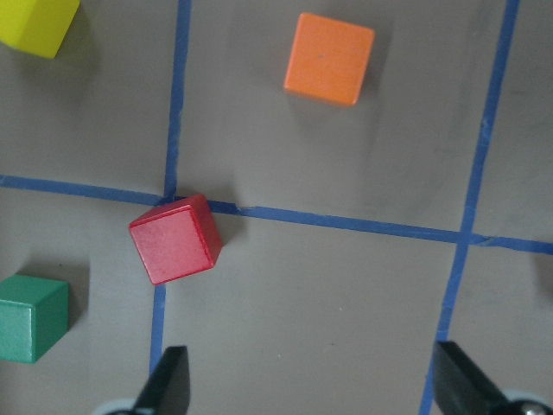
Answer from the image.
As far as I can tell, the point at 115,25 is 30.4 cm from the camera.
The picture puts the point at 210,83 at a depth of 31.1 cm.
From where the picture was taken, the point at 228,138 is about 31.9 cm away.
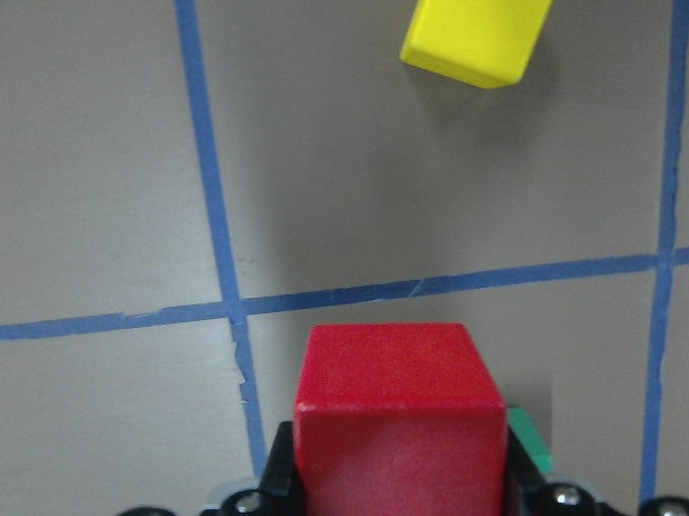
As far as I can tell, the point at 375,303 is 29.5 cm from the camera.
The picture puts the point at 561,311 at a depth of 29.5 cm.
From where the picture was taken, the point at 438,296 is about 29.3 cm away.
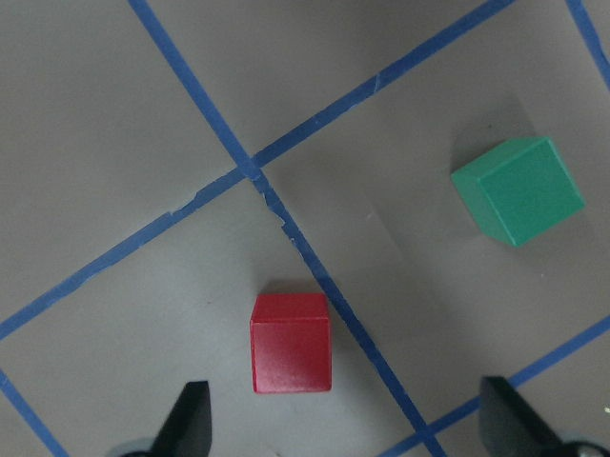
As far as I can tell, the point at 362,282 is 31.8 cm from the camera.
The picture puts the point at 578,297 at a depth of 32.3 cm.
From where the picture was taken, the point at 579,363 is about 33.1 cm away.
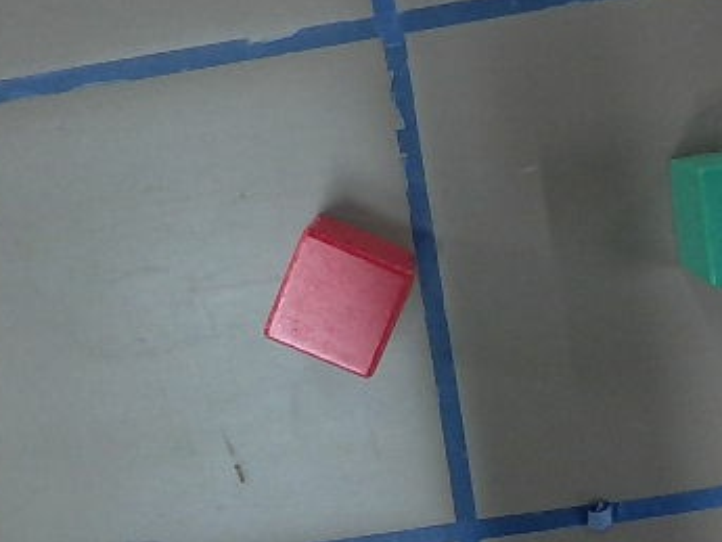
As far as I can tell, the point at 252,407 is 46.1 cm from the camera.
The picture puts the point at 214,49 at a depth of 43.2 cm.
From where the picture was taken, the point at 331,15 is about 42.6 cm away.
